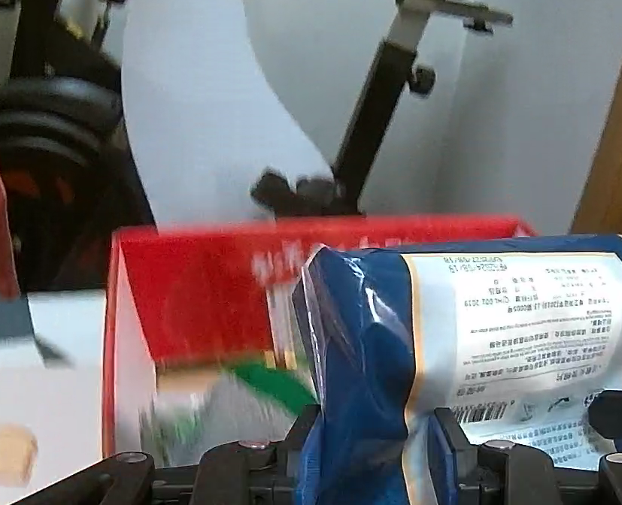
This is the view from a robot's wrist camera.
[request] Which is the more distant of pixel (579, 302) and pixel (156, 348)?
[reply] pixel (156, 348)
[request] the depth at pixel (483, 396)?
[reply] 6.1 inches
[request] Where along the depth axis is pixel (361, 476), counting from the camera?
[reply] 5.7 inches
[request] What's the camera depth reading for pixel (478, 84)?
[reply] 43.9 inches
[request] what depth is pixel (254, 100) at
[reply] 38.6 inches
[request] How far into the scene is pixel (368, 489), counting from the camera?
[reply] 5.7 inches
